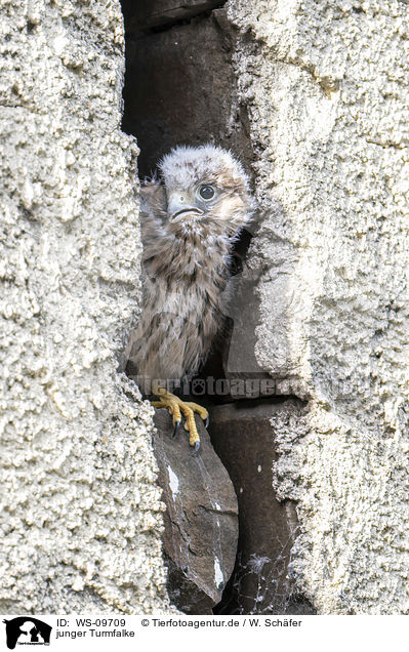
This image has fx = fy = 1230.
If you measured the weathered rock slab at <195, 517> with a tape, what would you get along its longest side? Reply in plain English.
Maybe 13.6 centimeters.

